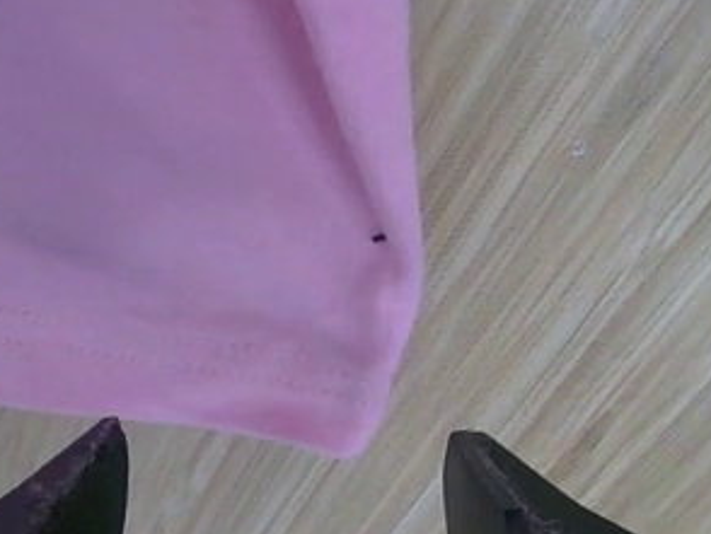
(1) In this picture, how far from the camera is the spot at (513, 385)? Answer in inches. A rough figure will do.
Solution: 8in.
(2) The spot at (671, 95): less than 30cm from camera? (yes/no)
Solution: Yes.
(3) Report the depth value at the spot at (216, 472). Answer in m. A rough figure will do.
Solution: 0.20m.
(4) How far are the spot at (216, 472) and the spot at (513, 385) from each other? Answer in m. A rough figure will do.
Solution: 0.07m.
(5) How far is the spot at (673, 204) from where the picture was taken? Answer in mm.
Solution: 176mm.
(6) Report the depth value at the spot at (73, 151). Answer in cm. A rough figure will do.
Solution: 16cm.
